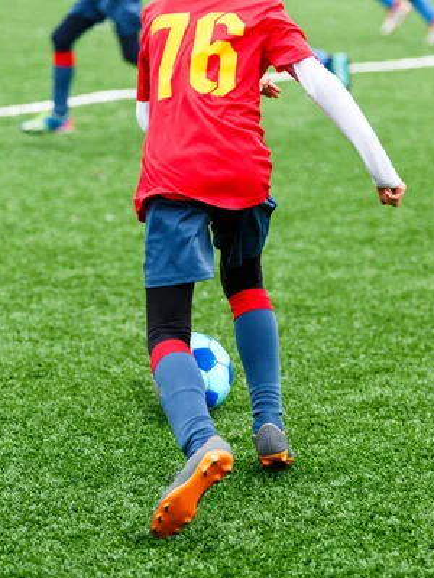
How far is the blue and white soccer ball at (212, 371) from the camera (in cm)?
646.1
